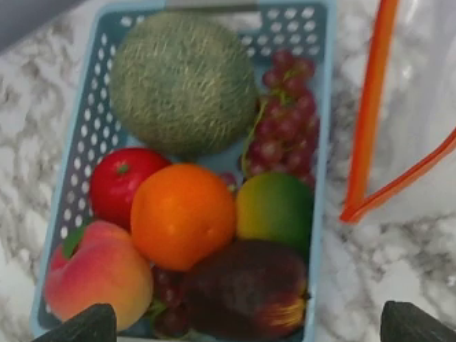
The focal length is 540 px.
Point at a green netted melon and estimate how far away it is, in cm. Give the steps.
Location: (183, 91)
Endpoints: (110, 85), (256, 85)
Size in the image = 256 - 110 = 146 px
Physical size ≈ 11.2 cm
Distance = focal length * physical size / size in the image = 540 * 11.2 / 146 = 41.4 cm
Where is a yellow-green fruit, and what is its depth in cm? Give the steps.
Location: (275, 203)
Endpoints: (237, 199), (310, 218)
Size in the image = sqrt((310 - 237)^2 + (218 - 199)^2) = 75 px
Physical size ≈ 5.6 cm
Distance = focal length * physical size / size in the image = 540 * 5.6 / 75 = 40.3 cm
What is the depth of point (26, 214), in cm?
52.0
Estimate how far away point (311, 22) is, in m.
0.453
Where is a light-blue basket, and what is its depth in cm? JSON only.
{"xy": [293, 18], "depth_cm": 45.1}
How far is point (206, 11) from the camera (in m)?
0.452
